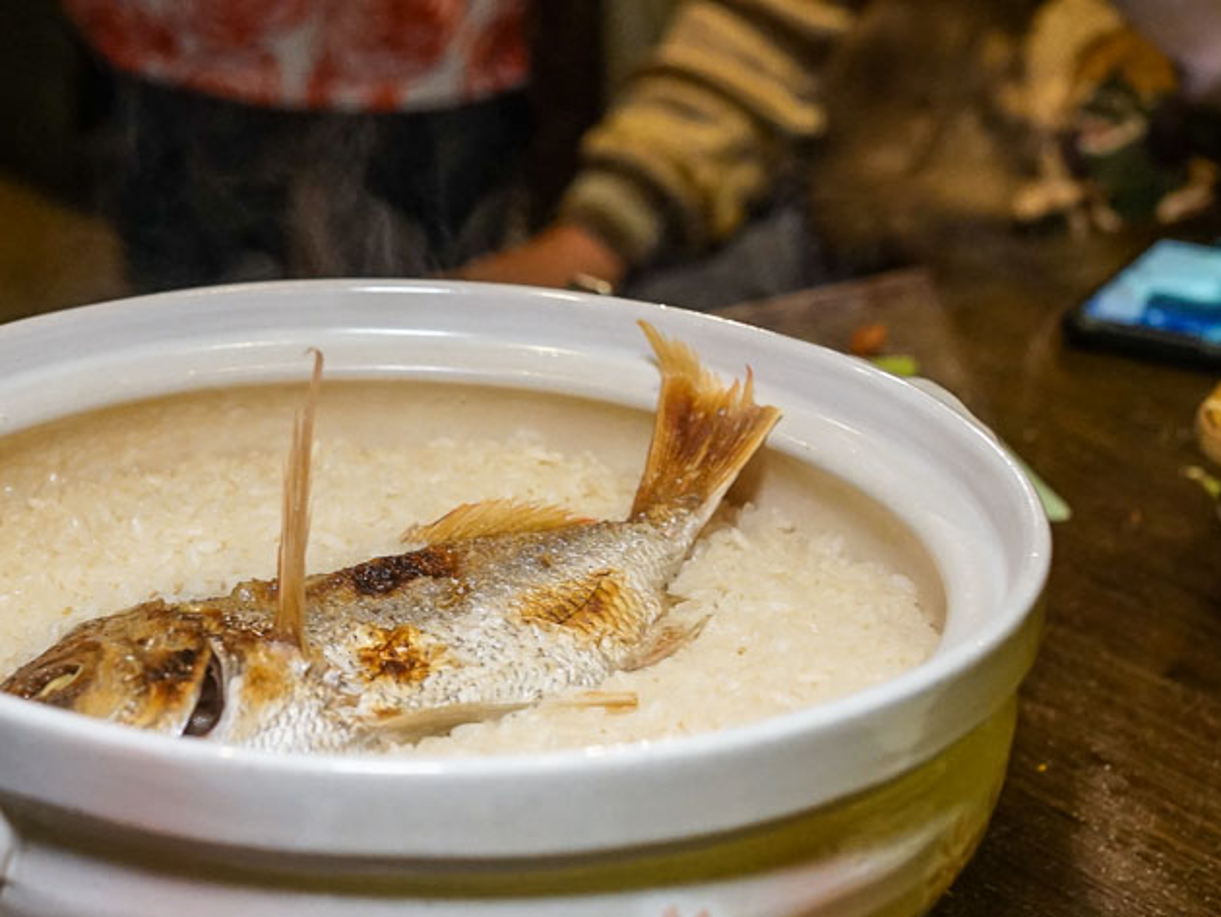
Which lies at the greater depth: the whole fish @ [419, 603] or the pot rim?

I'd go with the whole fish.

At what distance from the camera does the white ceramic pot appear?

57.3 centimetres.

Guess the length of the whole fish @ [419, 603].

I'd put the whole fish @ [419, 603] at 22.5 centimetres.

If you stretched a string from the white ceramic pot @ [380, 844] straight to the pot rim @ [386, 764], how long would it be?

Roughly 1.8 centimetres in a straight line.

